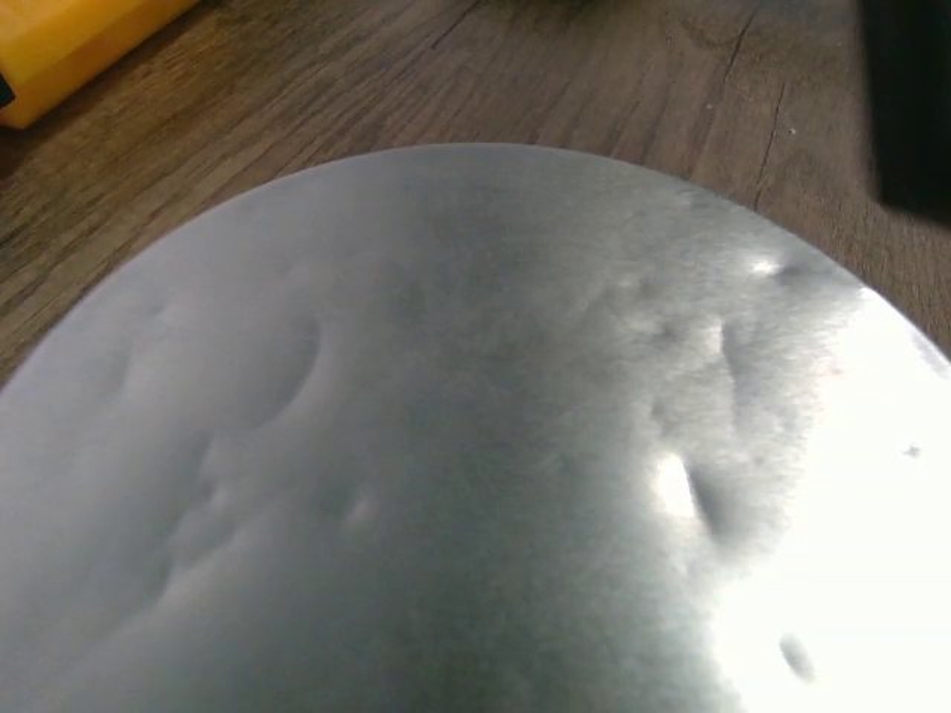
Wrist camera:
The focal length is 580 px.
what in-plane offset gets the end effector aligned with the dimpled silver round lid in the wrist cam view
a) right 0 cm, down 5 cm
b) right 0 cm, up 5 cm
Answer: b)
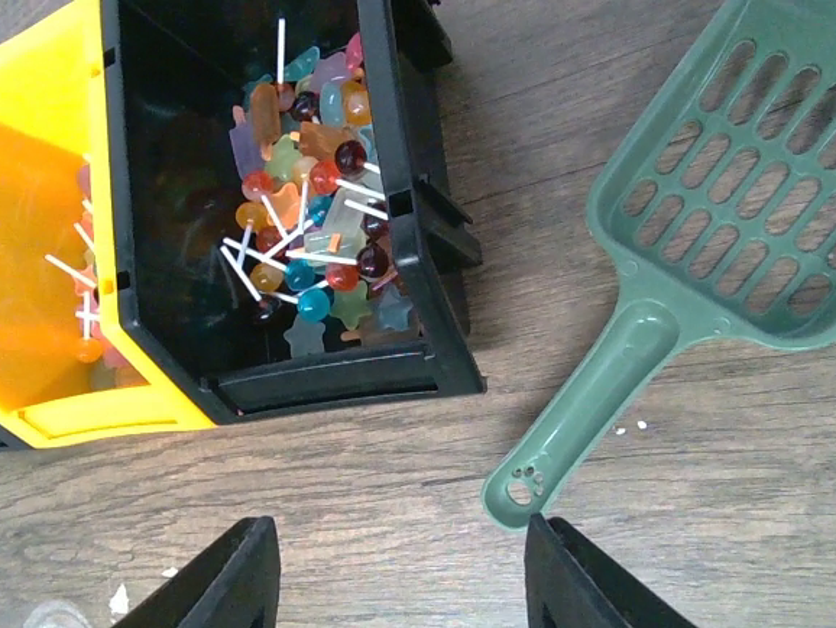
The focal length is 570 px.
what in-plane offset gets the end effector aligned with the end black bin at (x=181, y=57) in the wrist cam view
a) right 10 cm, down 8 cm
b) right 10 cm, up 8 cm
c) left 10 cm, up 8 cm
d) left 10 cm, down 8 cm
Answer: c)
